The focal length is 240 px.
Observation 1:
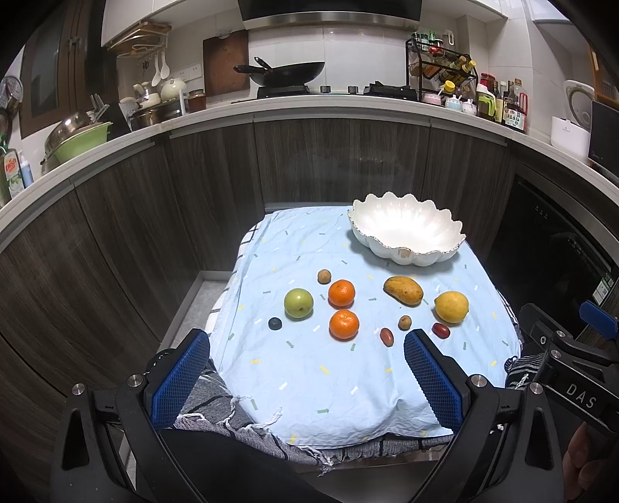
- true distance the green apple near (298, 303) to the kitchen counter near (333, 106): 62 cm.
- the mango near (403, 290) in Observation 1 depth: 39 cm.
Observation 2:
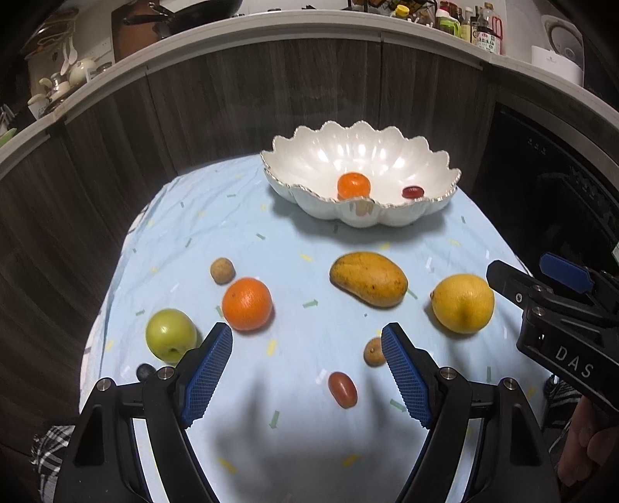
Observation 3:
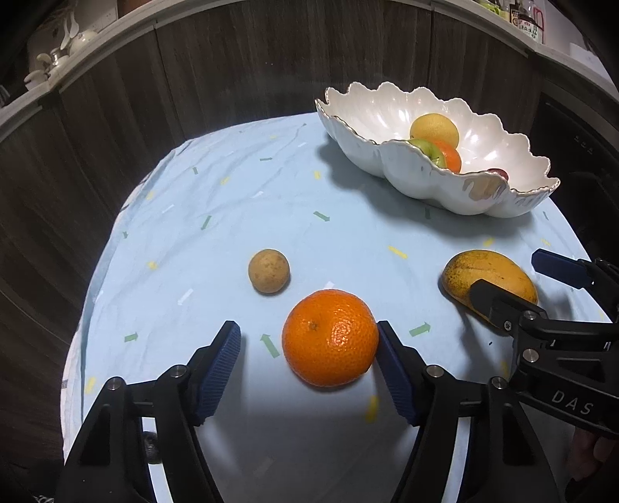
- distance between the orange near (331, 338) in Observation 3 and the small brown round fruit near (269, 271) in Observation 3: 6 cm.
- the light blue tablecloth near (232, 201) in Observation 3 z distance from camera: 21 cm.
